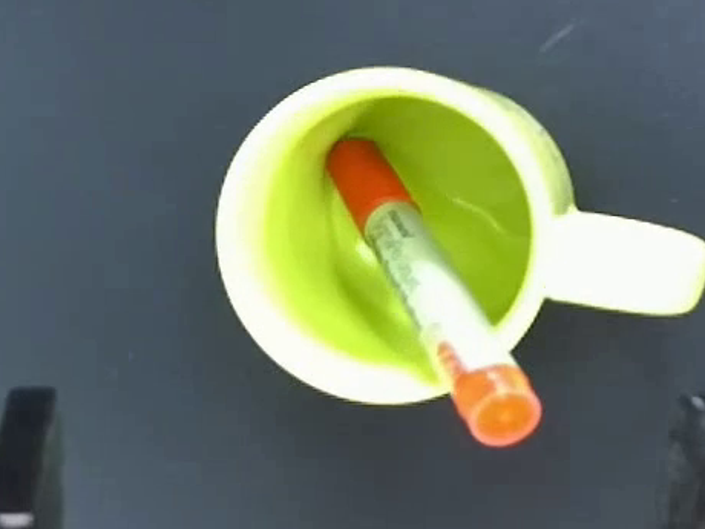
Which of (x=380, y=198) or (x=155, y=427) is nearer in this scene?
(x=380, y=198)

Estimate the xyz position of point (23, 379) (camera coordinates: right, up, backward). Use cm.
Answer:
(-13.1, -4.6, -43.4)

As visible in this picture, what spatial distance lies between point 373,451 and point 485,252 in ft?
0.27

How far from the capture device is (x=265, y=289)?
1.010ft

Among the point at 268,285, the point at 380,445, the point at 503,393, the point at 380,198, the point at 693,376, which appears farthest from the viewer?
the point at 380,445

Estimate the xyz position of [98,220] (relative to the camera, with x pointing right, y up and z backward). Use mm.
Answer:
(-96, 17, -418)

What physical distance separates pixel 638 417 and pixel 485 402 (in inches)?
5.44

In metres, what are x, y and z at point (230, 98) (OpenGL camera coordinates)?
(-0.044, 0.059, -0.400)

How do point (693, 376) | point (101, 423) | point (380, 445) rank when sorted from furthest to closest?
point (101, 423) → point (380, 445) → point (693, 376)

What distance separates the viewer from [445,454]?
397mm

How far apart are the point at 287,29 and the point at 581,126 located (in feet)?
0.34

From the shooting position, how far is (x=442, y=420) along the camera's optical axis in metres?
0.40

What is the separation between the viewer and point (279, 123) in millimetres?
294

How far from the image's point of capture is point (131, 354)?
422 millimetres

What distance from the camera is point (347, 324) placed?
351mm

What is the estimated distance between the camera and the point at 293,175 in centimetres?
33.2

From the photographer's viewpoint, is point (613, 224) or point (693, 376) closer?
point (613, 224)

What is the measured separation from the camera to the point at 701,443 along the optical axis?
15.8 cm

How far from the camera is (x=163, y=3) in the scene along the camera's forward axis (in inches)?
15.80

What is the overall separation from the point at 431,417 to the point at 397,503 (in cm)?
3.4

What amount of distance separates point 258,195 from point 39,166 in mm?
150

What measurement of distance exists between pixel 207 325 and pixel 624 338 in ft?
0.47

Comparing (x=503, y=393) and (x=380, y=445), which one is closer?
(x=503, y=393)
